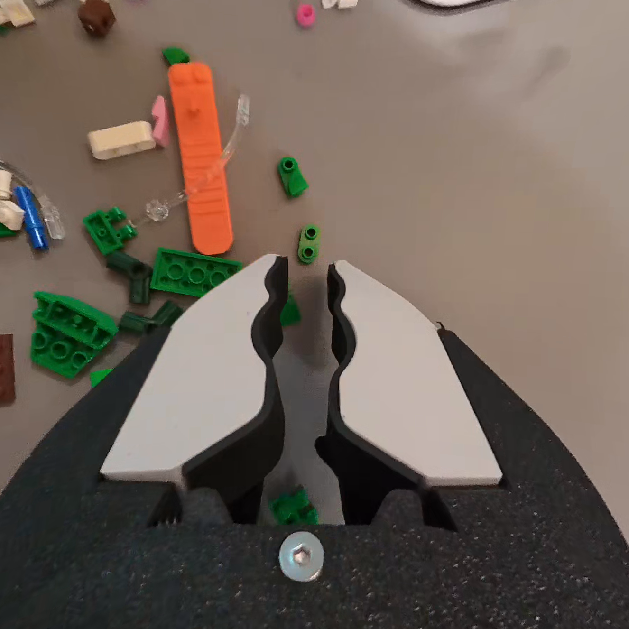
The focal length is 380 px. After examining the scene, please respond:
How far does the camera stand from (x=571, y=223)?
0.552 ft

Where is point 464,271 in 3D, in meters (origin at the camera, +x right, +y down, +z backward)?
(0.063, -0.019, -0.162)

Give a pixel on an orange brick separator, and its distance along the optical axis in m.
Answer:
[200,157], 0.142 m

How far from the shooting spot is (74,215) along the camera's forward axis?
14.3 centimetres

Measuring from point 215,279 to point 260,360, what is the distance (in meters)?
0.07

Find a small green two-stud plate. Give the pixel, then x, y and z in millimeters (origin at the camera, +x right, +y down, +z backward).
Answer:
(309, 242), at (-3, -29, -150)

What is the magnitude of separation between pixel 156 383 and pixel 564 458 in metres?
0.08

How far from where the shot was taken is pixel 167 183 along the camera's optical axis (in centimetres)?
14.7

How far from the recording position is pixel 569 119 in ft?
0.55

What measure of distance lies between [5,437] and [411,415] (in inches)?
5.83

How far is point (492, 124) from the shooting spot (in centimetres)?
16.4

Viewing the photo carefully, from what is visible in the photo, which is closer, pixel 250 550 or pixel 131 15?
pixel 250 550

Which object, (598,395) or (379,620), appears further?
(598,395)

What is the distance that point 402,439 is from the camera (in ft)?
0.23

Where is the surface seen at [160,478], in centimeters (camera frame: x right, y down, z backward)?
(-2.5, 2.6, -6.3)

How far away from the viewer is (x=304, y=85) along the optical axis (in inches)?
6.08

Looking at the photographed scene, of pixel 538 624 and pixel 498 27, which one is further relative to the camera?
pixel 498 27

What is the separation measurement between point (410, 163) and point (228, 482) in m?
0.14

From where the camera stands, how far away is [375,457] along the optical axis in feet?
0.22
